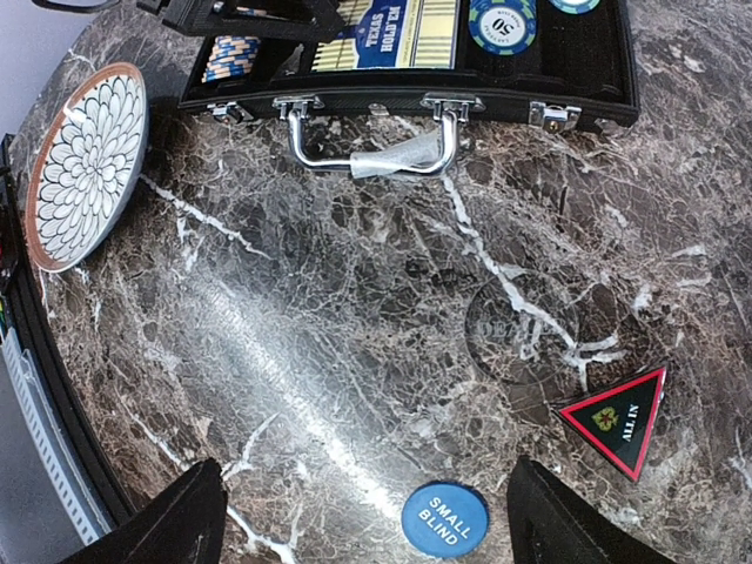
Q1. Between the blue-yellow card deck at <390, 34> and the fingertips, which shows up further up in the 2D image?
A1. The blue-yellow card deck at <390, 34>.

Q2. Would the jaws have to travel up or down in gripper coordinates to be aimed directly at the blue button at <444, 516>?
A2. Down.

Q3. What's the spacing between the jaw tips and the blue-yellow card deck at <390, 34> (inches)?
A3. 9.3in.

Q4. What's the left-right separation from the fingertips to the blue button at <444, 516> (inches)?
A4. 1.7in to the right.

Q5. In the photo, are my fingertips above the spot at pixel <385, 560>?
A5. Yes.

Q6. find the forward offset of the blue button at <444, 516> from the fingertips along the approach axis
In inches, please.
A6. 2.3in.

